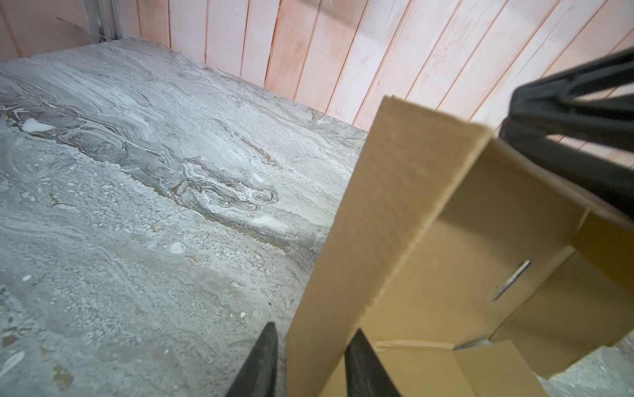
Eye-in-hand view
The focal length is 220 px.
From the camera, how far is point column 385, row 385?
A) 0.062m B) 0.034m
A
From the camera, how far is point column 322, row 14?
A) 0.379m B) 0.213m
A
From the camera, how far is point column 101, row 323?
A) 0.231m B) 0.420m C) 0.127m
C
From the camera, how far is point column 107, row 176?
A) 0.397m B) 0.191m
B
From the camera, how far is point column 134, row 339?
A) 0.023m B) 0.072m C) 0.127m D) 0.041m
C
From the camera, how far is point column 443, row 28?
A) 0.729m B) 0.378m
B
Find the distance between point column 105, row 352 and the camera.
A) 0.261m B) 0.119m
B
